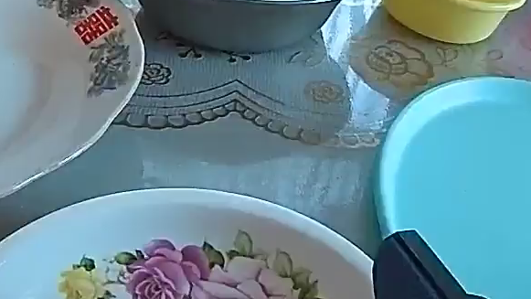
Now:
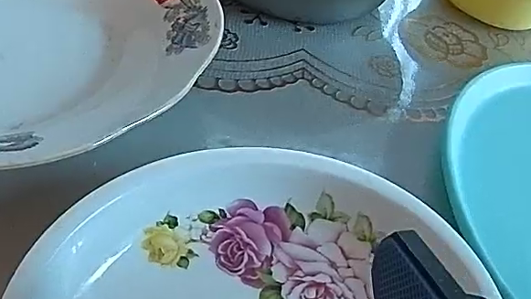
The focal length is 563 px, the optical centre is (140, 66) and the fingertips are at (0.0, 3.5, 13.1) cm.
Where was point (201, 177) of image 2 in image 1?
[117, 219]
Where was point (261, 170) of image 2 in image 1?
[177, 210]
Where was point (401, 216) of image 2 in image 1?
[321, 251]
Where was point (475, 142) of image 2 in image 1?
[413, 165]
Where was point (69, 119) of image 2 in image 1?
out of view
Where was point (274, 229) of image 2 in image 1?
[193, 269]
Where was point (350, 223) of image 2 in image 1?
[270, 260]
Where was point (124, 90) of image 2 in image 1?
[48, 132]
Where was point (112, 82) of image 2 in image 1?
[38, 125]
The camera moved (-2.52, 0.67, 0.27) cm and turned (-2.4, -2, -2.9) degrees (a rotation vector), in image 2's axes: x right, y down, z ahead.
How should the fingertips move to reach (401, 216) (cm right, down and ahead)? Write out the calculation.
Match in image 1: (321, 251)
Lens distortion: too large to triangulate
Depth ≈ 16.9 cm
Right of the camera ≈ 8.8 cm
Down from the camera ≈ 5.0 cm
Offset = (right, down, depth) − fingertips = (8.8, 5.0, 16.9) − (0.0, 3.5, 13.1) = (8.8, 1.5, 3.8) cm
If I closed now, would that point be between the fingertips? no
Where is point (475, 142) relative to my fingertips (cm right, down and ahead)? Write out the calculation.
Match in image 1: (413, 165)
Lens distortion: too large to triangulate
Depth ≈ 22.7 cm
Right of the camera ≈ 15.7 cm
Down from the camera ≈ 3.5 cm
Offset = (right, down, depth) − fingertips = (15.7, 3.5, 22.7) − (0.0, 3.5, 13.1) = (15.7, 0.0, 9.6) cm
If I closed now, would that point be between the fingertips? no
